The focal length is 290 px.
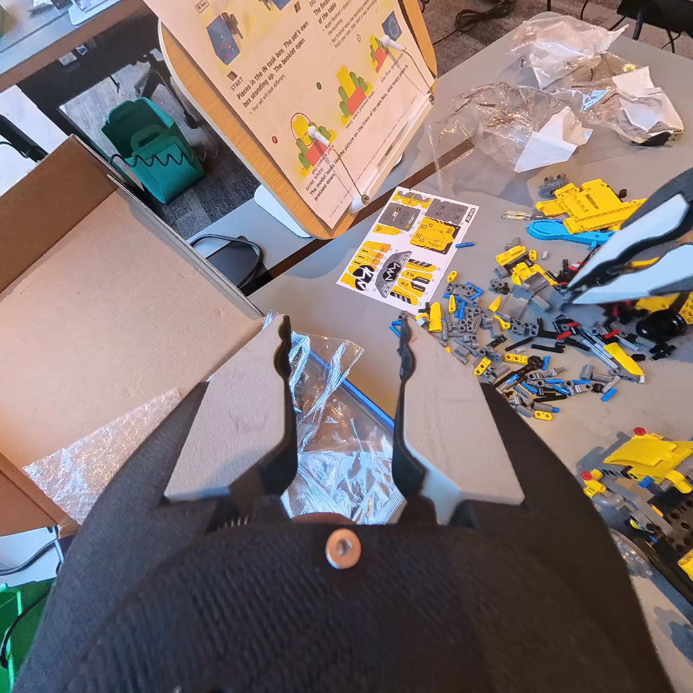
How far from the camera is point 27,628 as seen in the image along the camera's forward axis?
24.1 cm

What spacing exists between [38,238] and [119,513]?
41.0 cm

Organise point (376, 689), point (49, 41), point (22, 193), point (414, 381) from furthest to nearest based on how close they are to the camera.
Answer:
point (49, 41), point (22, 193), point (414, 381), point (376, 689)

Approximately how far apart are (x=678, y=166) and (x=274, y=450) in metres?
0.593

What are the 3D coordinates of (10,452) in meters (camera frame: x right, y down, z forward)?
(-0.359, 0.113, 0.310)

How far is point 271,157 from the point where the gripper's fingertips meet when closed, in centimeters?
23.8

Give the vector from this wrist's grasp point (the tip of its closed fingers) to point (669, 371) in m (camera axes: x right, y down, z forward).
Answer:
(0.328, 0.041, 0.143)

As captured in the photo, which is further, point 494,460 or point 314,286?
point 314,286

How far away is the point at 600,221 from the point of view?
0.353 m

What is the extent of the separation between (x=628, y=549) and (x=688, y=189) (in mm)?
279

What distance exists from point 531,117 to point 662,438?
1.215 ft

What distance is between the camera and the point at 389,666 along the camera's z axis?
0.038m

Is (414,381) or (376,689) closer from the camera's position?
(376,689)

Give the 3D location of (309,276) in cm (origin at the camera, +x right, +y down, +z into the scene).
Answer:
(-5.4, -10.2, 42.6)

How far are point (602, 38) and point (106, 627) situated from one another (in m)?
0.699

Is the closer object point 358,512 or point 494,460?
point 494,460

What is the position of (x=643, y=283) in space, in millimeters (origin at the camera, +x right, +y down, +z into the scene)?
(247, -52, 243)

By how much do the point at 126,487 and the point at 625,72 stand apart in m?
0.731

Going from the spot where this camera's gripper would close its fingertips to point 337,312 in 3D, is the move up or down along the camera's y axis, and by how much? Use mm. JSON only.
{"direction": "up", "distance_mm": 32}

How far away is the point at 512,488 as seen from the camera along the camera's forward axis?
6.3 cm

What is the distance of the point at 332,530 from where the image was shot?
0.172 ft

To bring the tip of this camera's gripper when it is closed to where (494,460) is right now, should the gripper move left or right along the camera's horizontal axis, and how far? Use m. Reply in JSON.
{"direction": "right", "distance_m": 0.035}

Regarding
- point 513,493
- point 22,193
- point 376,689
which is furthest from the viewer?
point 22,193

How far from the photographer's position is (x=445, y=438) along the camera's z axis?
74mm

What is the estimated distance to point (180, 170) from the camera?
152.1 centimetres

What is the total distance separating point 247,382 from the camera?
3.59 inches

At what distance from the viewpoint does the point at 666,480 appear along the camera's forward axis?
0.196 metres
